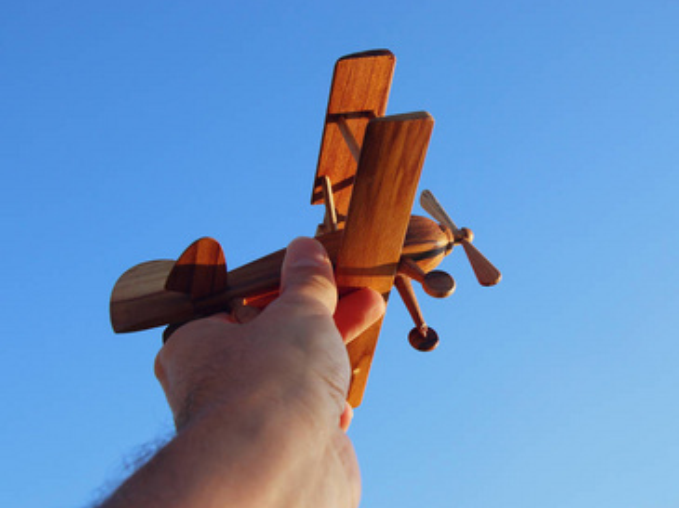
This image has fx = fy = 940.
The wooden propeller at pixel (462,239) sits 50 centimetres from the camera.
